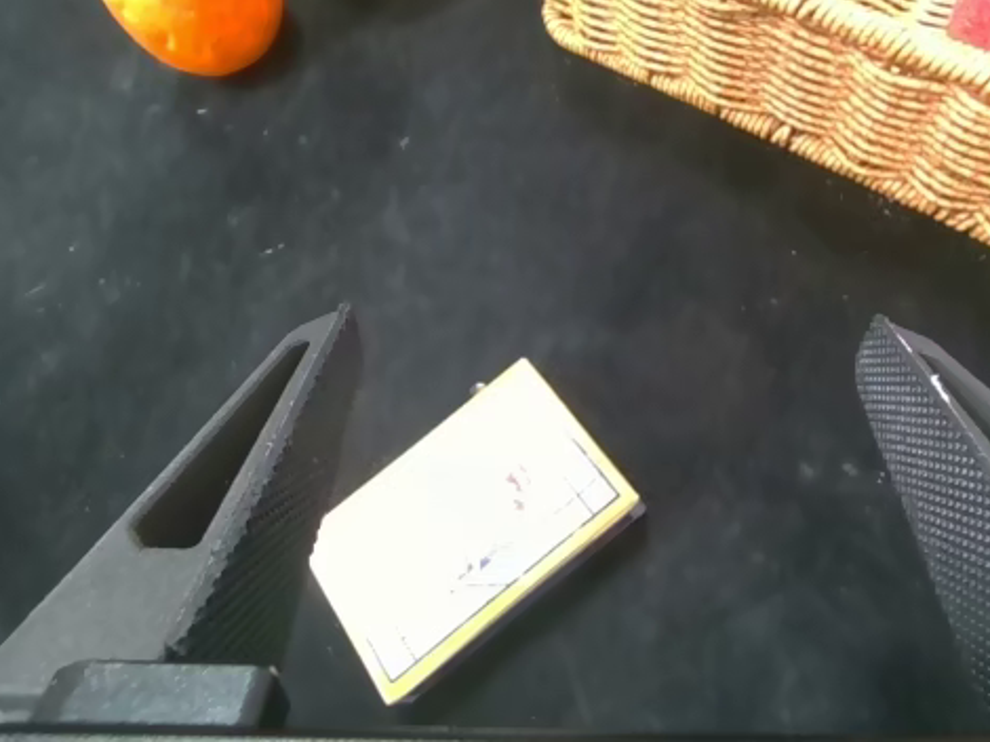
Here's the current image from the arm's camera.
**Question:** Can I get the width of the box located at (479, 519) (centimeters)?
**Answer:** approximately 6.3 cm

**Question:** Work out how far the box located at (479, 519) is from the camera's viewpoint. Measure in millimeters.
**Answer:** approximately 215 mm

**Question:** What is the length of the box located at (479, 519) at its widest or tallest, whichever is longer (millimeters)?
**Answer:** approximately 97 mm

